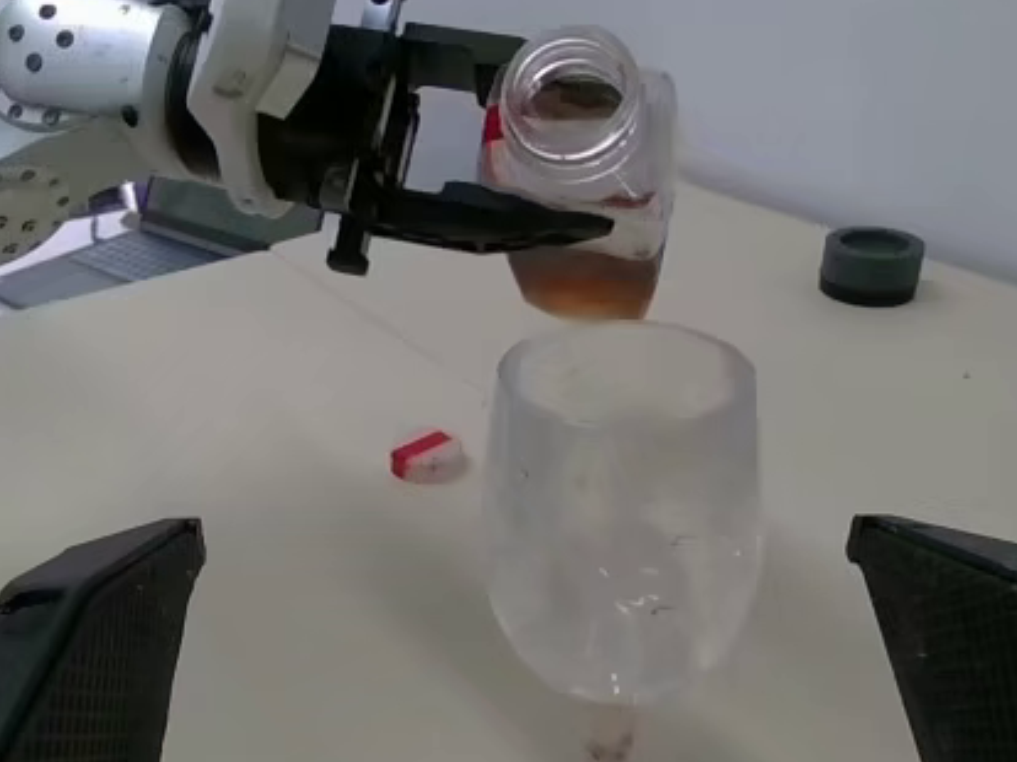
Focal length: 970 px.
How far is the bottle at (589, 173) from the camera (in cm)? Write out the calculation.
True span ≈ 5.9 cm
Opposite edges: (480, 173), (674, 173)
Span in pixels = 674 − 480 = 194 px
Depth = focal length × true span / span in pixels = 970 × 5.9 / 194 = 29.5 cm
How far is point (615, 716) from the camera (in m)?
0.273
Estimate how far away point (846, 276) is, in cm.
66.5
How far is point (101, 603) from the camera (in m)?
0.076
